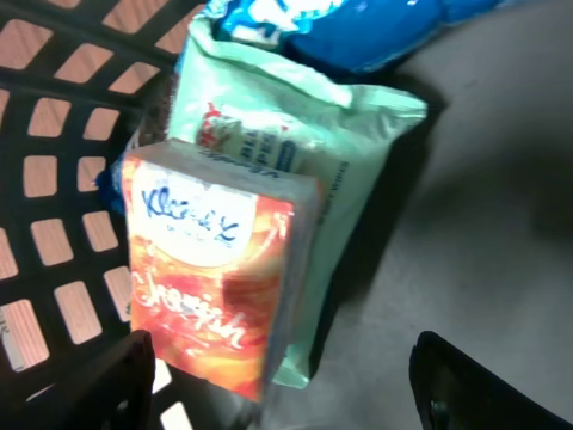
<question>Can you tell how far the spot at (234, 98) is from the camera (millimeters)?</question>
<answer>About 127 mm</answer>
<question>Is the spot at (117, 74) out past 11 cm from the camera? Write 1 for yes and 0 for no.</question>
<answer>1</answer>
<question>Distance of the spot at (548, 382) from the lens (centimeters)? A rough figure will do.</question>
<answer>About 13 cm</answer>
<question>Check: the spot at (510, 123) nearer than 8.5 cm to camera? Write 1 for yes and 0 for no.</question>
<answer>0</answer>
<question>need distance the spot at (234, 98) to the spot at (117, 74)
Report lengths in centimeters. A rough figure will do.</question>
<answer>About 6 cm</answer>
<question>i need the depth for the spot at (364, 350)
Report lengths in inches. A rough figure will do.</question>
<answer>About 6 in</answer>
